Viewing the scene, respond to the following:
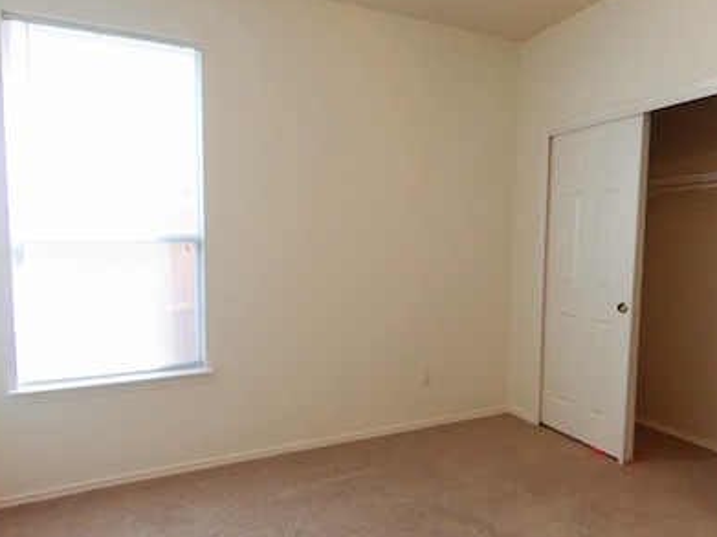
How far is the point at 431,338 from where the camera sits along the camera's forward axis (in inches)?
136

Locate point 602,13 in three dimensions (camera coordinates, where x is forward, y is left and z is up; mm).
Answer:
(3024, -1491, 1581)

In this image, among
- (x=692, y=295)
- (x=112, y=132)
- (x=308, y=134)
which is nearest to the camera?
(x=112, y=132)

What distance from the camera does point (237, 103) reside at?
2680 millimetres

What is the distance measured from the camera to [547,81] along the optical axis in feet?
11.3

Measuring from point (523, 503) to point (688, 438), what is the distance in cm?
171

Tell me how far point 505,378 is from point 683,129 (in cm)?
220

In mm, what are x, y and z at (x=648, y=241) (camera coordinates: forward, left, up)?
(3714, -2175, 209)

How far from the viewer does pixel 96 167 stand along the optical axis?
7.84 feet

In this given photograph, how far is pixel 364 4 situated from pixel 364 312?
1994mm

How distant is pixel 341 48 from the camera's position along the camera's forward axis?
2.98 m

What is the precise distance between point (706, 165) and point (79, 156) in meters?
3.93

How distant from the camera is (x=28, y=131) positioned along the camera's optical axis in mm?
2247

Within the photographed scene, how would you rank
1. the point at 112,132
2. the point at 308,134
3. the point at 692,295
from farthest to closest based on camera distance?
the point at 692,295, the point at 308,134, the point at 112,132

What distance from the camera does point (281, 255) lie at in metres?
2.87

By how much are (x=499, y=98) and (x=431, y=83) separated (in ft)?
2.03

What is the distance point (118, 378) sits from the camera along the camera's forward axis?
2.49m

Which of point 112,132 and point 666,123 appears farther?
point 666,123

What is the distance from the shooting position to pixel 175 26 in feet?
8.22

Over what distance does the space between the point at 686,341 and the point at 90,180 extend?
13.2 feet

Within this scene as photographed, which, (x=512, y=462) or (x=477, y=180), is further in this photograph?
(x=477, y=180)

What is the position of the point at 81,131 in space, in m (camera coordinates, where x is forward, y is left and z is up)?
(2.35, 1.47, 0.72)
